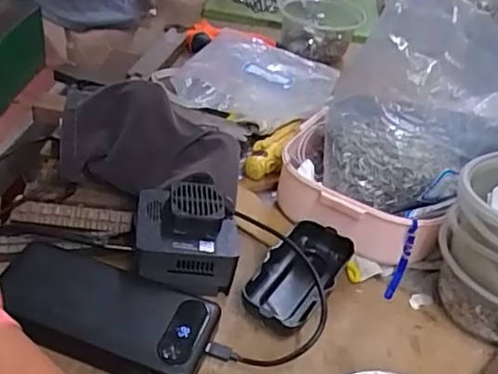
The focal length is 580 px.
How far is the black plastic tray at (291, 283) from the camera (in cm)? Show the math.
Edges: (331, 227), (263, 322)
Physical size: about 9.0 cm
Size in pixels = sqrt((331 - 263)^2 + (322 - 227)^2) = 117 px
Depth = focal length * physical size / size in pixels = 580 * 9.0 / 117 = 44.6 cm
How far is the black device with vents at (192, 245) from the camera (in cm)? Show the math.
Edges: (186, 179), (186, 293)
Physical size: about 8.9 cm
Size in pixels = 293 - 179 = 114 px
Depth = focal length * physical size / size in pixels = 580 * 8.9 / 114 = 45.3 cm
